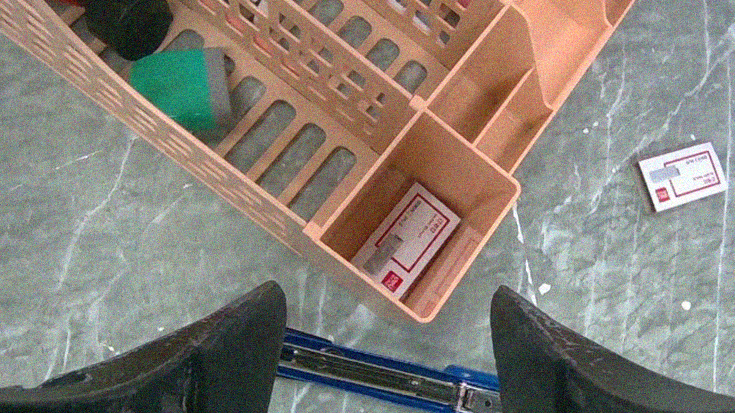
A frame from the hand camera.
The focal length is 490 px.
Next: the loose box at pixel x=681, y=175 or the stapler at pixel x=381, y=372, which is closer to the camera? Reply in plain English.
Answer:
That's the stapler.
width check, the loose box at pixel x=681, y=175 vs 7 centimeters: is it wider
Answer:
no
